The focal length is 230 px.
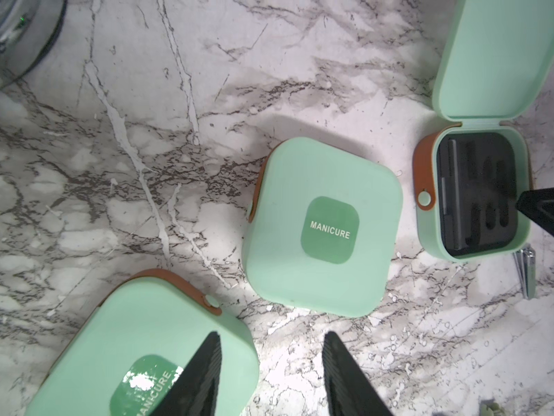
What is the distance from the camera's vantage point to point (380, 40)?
20.0 cm

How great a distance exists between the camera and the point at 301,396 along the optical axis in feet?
0.597

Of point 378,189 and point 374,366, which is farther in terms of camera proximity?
point 374,366

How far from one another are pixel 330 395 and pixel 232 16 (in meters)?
0.215

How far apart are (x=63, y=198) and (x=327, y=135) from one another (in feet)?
0.612

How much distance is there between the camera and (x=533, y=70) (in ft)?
0.654

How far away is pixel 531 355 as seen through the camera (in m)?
0.247

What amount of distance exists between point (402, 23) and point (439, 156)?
111 millimetres

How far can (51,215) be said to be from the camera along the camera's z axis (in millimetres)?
138

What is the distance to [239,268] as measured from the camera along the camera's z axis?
169mm

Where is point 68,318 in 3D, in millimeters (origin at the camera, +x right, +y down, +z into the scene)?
(-133, 65, 140)

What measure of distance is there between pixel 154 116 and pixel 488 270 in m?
0.316

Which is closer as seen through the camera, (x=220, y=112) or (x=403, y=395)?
(x=220, y=112)

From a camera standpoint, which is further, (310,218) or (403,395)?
(403,395)

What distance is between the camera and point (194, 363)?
7.4 cm

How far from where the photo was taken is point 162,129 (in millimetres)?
155

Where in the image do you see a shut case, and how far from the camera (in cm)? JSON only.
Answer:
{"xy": [143, 324], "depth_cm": 12.7}

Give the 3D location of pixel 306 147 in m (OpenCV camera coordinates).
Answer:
(0.019, -0.037, 0.153)
